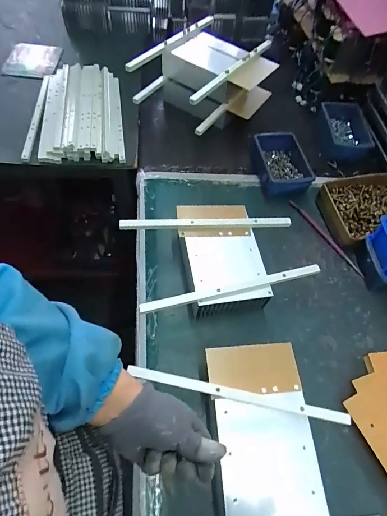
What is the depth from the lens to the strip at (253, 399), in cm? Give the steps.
Opposite edges: (127, 371), (350, 420)
Physical span parallel to the image plane ≈ 29.2 cm
Apparent span = √((350 - 127)² + (420 - 371)²) = 228 px
Focal length ≈ 330 px
Distance = focal length · physical span / apparent span = 330 · 29.2 / 228 = 42.3 cm
